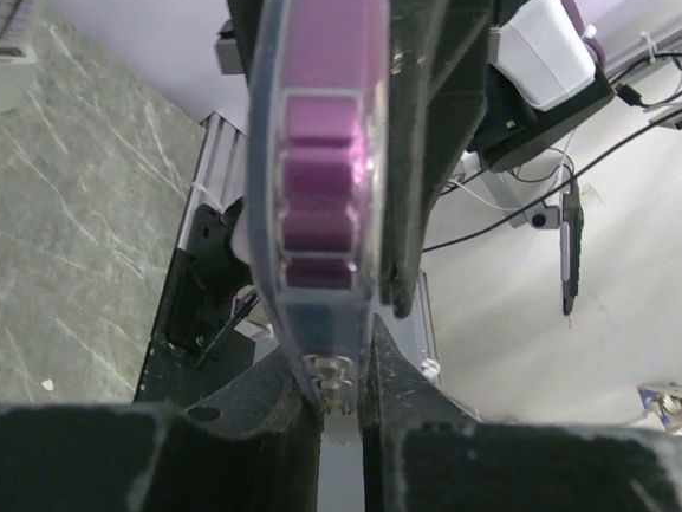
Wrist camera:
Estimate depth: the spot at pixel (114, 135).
Approx. 598 mm.
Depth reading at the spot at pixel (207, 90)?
Approx. 742 mm.
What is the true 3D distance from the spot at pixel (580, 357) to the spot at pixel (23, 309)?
Approx. 1796 mm.
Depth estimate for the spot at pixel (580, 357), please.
Approx. 1789 mm.
